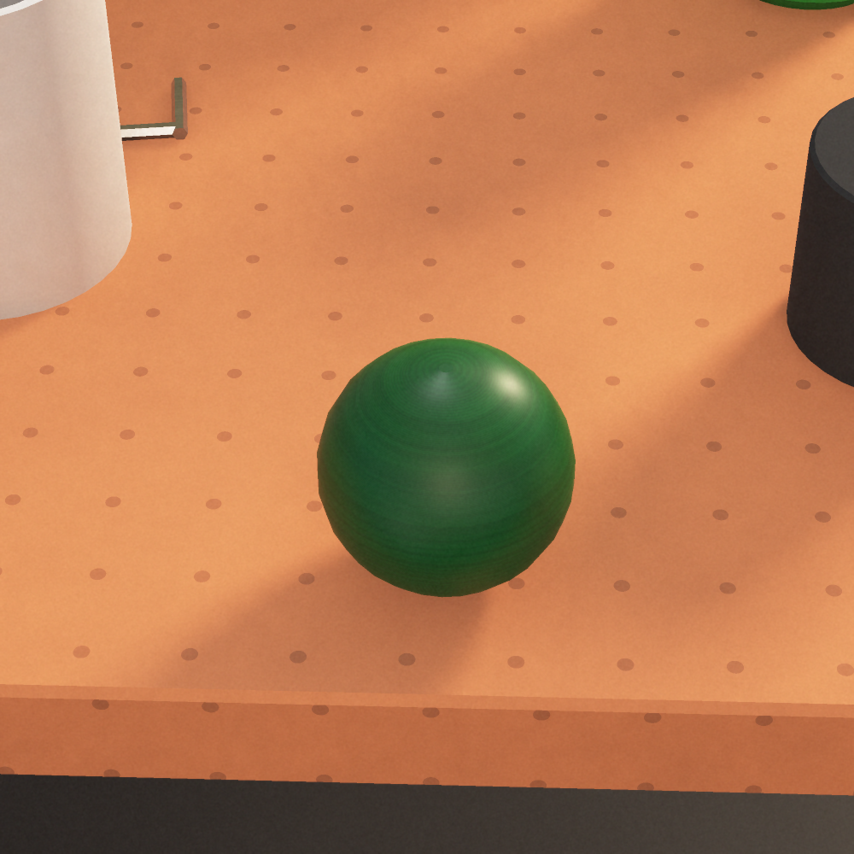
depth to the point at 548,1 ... 67.1 cm
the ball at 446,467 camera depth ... 44.0 cm
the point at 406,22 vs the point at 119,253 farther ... the point at 406,22
